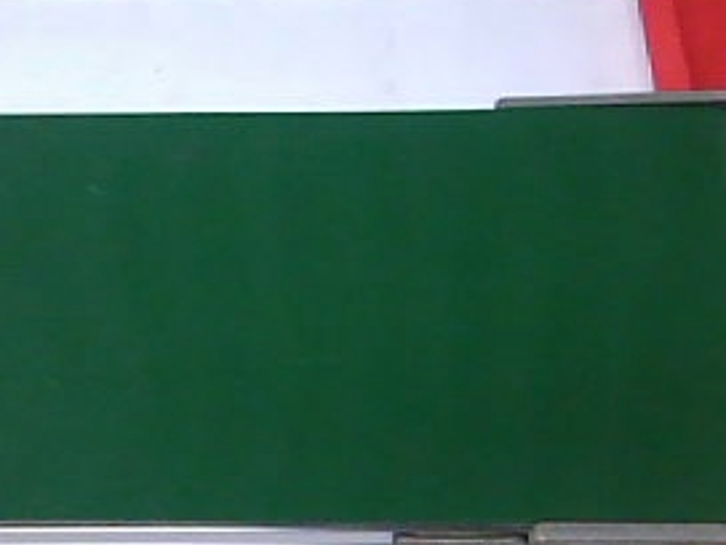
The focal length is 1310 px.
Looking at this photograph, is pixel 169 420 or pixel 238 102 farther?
pixel 238 102

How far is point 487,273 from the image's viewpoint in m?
0.373

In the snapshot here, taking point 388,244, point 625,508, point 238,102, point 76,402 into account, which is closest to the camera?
point 625,508

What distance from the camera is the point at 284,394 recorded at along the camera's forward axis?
348 millimetres

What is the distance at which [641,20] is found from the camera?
508 millimetres

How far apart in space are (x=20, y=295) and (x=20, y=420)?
43 mm

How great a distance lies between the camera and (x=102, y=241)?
38.3 centimetres

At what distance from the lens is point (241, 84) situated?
1.742 feet

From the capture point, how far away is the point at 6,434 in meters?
0.340

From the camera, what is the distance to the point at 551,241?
380mm

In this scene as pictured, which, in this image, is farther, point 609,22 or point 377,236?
point 609,22

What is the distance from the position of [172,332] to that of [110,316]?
1.9 centimetres

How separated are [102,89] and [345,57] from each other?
9.9 cm

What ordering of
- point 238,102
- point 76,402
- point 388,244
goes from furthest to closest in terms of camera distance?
point 238,102, point 388,244, point 76,402

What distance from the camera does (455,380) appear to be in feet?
1.146

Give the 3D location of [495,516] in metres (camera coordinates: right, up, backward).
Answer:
(0.032, -0.060, -0.323)

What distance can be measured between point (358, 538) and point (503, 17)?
11.53 inches

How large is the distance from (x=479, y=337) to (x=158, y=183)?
111mm

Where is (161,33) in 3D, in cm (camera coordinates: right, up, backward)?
(-8.5, 10.0, -55.2)

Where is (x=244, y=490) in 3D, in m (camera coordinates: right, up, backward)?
(-0.030, -0.055, -0.328)

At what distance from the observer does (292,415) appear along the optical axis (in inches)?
13.51

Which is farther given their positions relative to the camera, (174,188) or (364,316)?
(174,188)

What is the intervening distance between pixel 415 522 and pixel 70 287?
12.3cm
